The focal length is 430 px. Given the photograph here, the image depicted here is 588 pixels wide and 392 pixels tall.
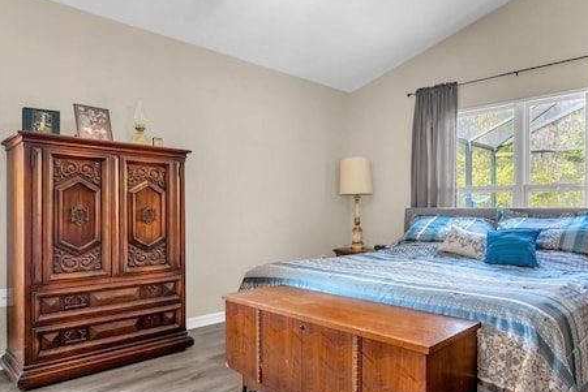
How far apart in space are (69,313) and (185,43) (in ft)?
7.99

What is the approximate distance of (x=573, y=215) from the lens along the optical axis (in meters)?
3.24

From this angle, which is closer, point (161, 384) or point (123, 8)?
point (161, 384)

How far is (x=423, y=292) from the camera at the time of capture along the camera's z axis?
201cm

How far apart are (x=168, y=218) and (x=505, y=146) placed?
3.10 meters

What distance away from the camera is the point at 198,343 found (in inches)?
135

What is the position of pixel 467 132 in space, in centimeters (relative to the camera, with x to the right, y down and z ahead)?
(175, -64, 430)

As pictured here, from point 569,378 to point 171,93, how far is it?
3.45 metres

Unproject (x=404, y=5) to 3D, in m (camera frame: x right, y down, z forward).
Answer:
(0.98, -1.68, 3.83)

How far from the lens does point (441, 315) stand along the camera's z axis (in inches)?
72.6

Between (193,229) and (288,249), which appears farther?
(288,249)

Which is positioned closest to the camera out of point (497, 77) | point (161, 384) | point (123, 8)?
point (161, 384)

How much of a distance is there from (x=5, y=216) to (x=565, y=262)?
3.73 metres

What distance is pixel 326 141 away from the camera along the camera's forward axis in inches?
202

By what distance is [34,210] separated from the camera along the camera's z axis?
8.70ft

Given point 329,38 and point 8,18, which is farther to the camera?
point 329,38

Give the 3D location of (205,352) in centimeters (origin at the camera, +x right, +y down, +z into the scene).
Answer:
(-65, 116, 320)

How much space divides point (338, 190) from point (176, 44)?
244 centimetres

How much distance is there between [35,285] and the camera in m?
2.63

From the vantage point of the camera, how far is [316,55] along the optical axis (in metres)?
4.46

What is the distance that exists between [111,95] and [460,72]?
324cm

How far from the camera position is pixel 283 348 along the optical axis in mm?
2043

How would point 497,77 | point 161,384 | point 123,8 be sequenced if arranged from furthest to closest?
point 497,77 > point 123,8 > point 161,384
